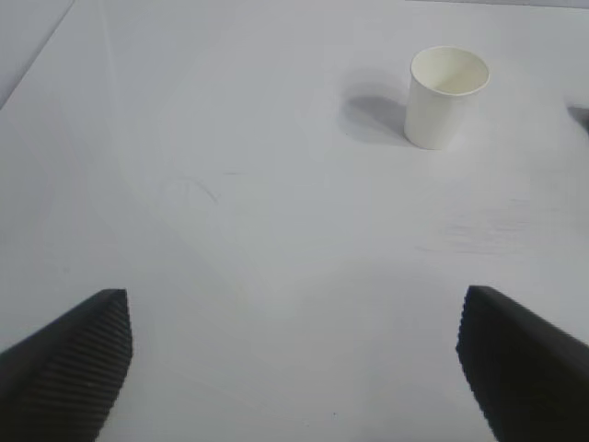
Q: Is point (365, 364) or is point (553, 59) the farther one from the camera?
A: Point (553, 59), it's more distant.
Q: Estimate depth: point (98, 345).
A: Somewhere near 10.4 cm.
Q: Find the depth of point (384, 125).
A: 52.6 cm, roughly.
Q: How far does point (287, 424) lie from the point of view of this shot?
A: It's roughly 33.9 cm from the lens.
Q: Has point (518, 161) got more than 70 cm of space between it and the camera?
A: no
